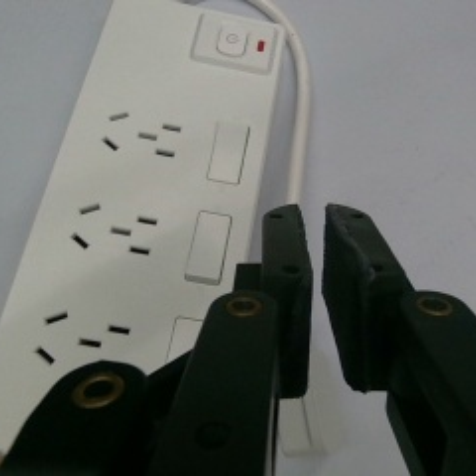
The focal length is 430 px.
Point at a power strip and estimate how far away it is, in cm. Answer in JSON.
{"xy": [139, 242], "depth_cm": 17.0}
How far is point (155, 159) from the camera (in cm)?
18.1
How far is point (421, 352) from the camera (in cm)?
6.6
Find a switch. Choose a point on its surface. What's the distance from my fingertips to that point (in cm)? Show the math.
Where the fingertips would meet: pixel (320, 266), depth ≈ 11.4 cm
Switch: pixel (203, 270), depth ≈ 16.7 cm
Forward = object depth − fingertip depth = 16.7 − 11.4 = 5.3 cm
Right of the fingertips ≈ -4.1 cm
Down from the fingertips ≈ 0.5 cm
Straight-line distance = √(forward² + right² + down²) = √(5.3² + (-4.1)² + 0.5²) = 6.7 cm
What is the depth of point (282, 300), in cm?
8.2
